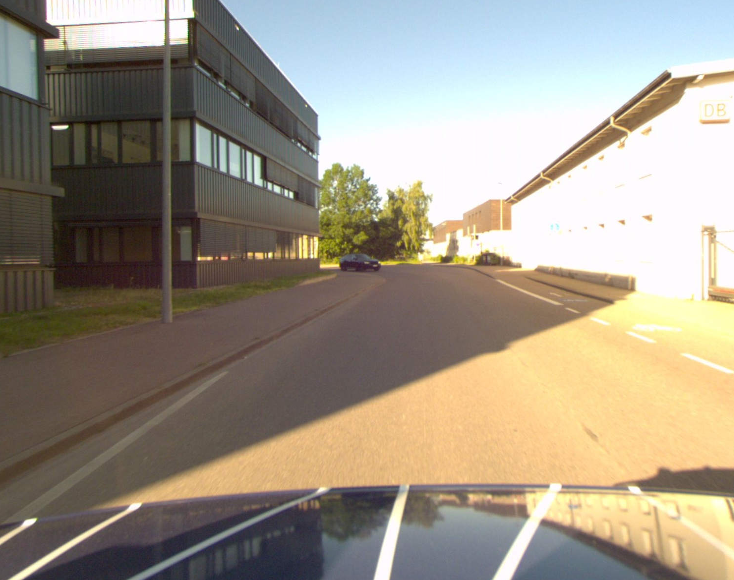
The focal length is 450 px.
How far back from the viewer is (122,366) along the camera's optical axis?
282 inches

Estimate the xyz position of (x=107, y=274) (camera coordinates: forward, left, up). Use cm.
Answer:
(1706, 922, 65)

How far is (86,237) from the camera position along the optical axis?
56.0 feet

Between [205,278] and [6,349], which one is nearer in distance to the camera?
[6,349]

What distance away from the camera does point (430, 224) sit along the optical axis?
6647 centimetres

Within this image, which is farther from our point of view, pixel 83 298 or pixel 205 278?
pixel 205 278

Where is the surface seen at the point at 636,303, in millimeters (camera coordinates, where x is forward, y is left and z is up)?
(13149, -8385, -407)

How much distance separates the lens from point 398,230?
216 feet

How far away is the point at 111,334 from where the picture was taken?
938 cm

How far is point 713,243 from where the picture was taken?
11.9 metres

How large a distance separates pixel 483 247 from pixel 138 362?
51.7 metres

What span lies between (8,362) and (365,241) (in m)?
54.2

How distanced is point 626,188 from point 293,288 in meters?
14.3

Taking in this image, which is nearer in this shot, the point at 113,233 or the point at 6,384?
the point at 6,384

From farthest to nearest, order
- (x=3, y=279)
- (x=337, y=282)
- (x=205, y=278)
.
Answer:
(x=337, y=282)
(x=205, y=278)
(x=3, y=279)

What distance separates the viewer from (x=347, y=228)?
6512 cm

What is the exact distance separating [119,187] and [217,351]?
1183 cm

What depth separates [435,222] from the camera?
66931mm

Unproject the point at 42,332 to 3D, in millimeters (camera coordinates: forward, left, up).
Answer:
(8782, 5823, -735)

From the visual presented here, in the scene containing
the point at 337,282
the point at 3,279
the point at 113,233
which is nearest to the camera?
the point at 3,279

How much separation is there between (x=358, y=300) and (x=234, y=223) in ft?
20.7

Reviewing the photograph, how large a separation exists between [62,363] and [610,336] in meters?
9.41

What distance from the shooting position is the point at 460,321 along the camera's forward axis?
10744mm
